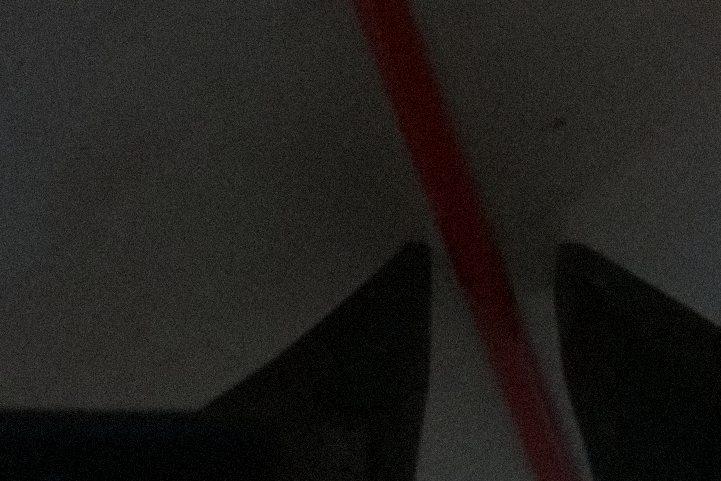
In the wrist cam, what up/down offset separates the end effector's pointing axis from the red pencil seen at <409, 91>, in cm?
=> It's 3.4 centimeters up.
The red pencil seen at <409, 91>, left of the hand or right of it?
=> My answer: left.
